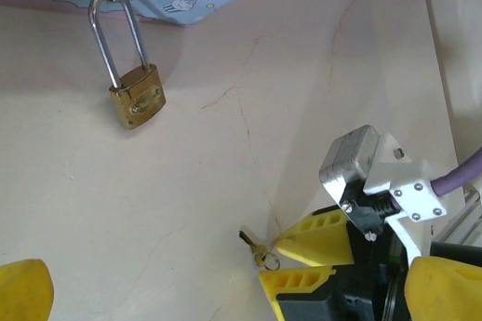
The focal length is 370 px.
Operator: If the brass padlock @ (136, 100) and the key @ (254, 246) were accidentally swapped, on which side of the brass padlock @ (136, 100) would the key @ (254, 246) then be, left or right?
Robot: Left
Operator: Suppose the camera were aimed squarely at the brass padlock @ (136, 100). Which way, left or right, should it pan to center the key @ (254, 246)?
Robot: Right
